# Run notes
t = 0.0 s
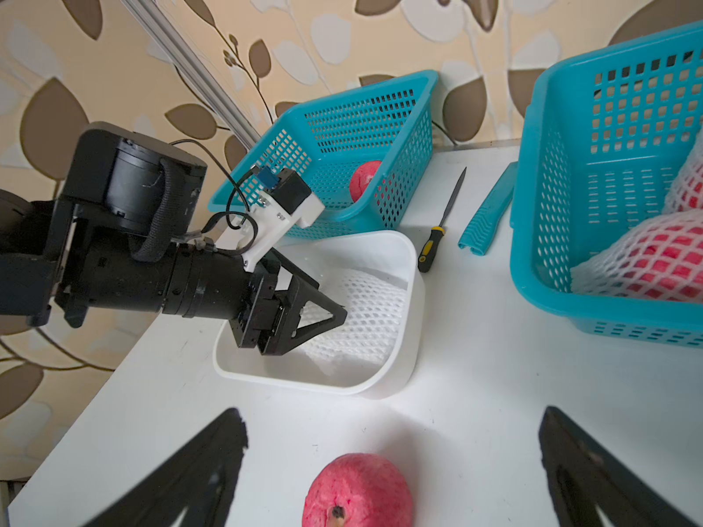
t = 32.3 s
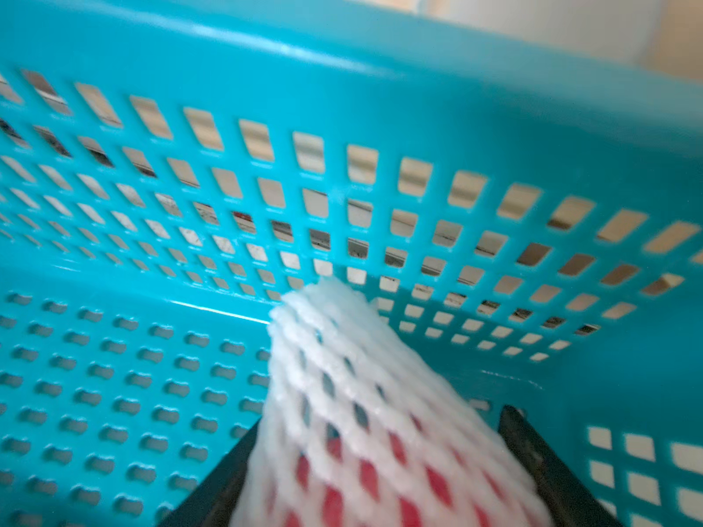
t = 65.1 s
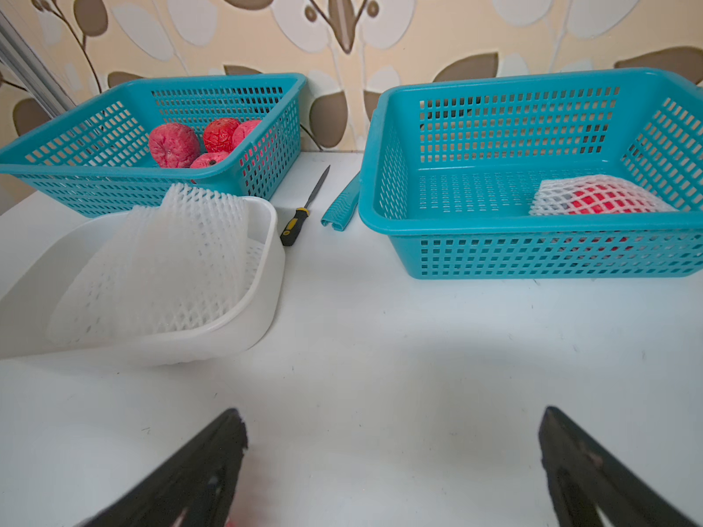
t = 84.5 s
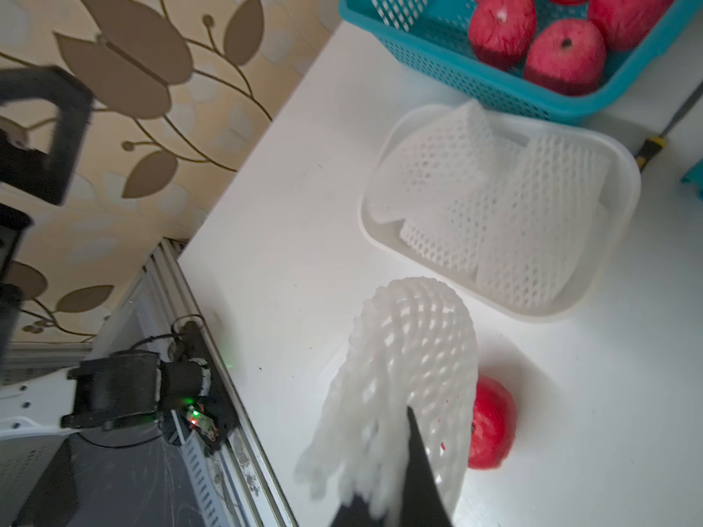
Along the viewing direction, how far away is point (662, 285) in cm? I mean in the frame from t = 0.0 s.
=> 16.3
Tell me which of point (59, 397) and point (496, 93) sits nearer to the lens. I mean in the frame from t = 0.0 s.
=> point (496, 93)
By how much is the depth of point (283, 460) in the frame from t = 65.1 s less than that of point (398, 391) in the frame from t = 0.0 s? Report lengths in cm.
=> 4.7
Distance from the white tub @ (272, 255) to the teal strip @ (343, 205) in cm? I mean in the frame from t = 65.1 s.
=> 13.4
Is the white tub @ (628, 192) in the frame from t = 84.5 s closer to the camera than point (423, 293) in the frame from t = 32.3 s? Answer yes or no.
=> no
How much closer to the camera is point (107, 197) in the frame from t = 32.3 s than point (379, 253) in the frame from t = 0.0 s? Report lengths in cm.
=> 24.3
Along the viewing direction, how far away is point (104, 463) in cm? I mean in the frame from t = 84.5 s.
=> 59.2
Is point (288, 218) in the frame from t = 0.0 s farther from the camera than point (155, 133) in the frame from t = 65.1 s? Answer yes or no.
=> no
